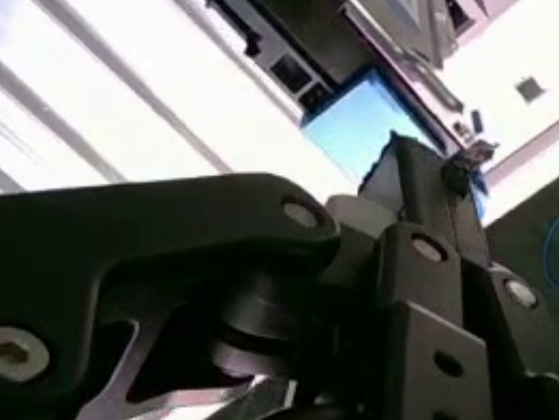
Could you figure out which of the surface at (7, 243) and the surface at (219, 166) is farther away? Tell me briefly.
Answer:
The surface at (219, 166) is the more distant one.
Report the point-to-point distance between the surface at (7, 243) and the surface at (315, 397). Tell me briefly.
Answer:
Somewhere around 0.041 m.
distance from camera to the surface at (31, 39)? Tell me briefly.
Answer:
About 0.348 m.
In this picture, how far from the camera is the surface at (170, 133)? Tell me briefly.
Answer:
I'd estimate 0.364 m.
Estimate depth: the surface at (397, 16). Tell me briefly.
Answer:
Maybe 0.200 m.
